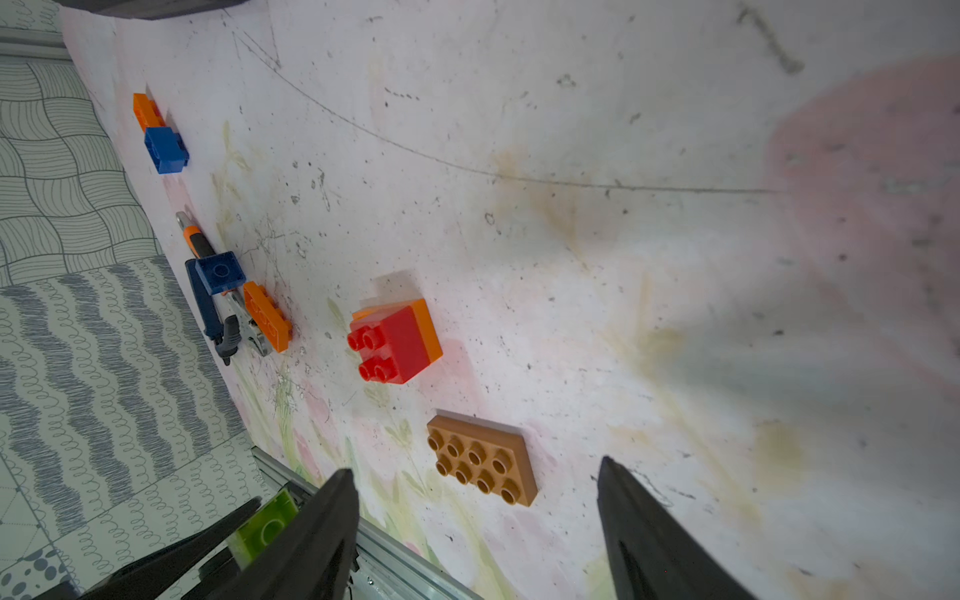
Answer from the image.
(1) What's the long brown studded plastic brick @ x=481, y=455's width? Report lengths in cm. Answer in a sentence.
Solution: I'd estimate 3.0 centimetres.
(2) What's the distance from my viewpoint to the small green lego brick @ x=251, y=538? Report lengths in cm. Answer in a sentence.
Solution: That's 19.3 centimetres.
